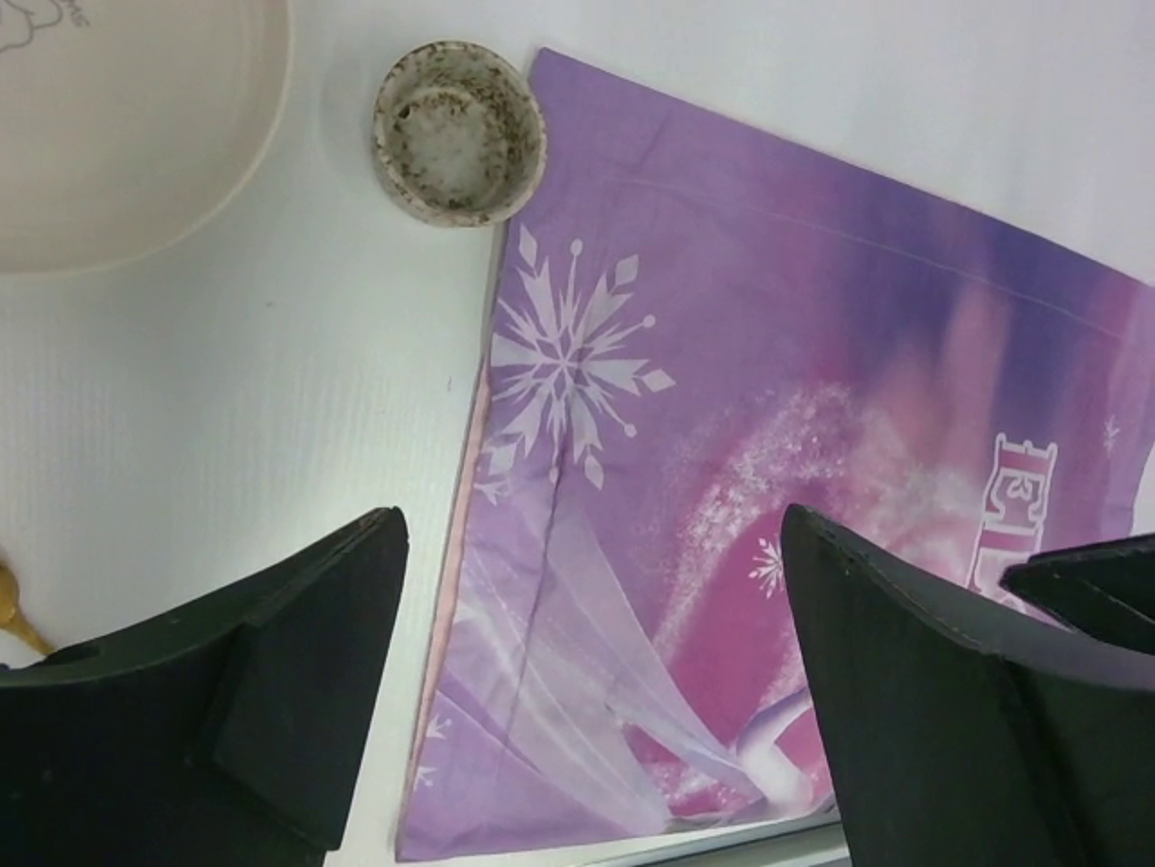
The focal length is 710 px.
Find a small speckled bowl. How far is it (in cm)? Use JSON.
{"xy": [459, 125], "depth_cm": 32.2}
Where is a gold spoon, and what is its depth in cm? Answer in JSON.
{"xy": [13, 622], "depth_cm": 28.1}
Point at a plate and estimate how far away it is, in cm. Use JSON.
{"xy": [141, 103], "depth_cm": 27.3}
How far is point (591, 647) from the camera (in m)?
0.389
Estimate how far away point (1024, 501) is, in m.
0.523
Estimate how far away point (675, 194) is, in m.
0.371
